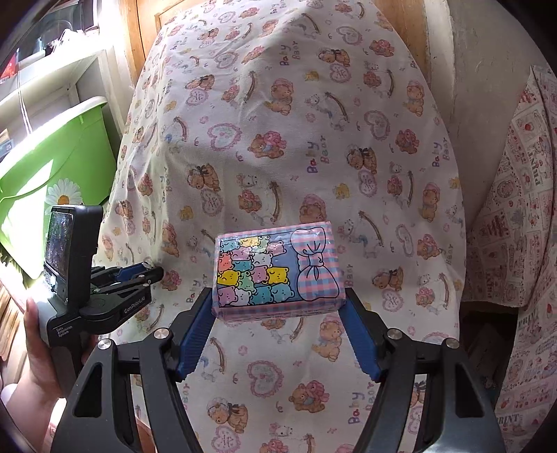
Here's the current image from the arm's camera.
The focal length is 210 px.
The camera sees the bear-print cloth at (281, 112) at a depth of 0.183 metres.
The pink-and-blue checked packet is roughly 0.068 metres across.
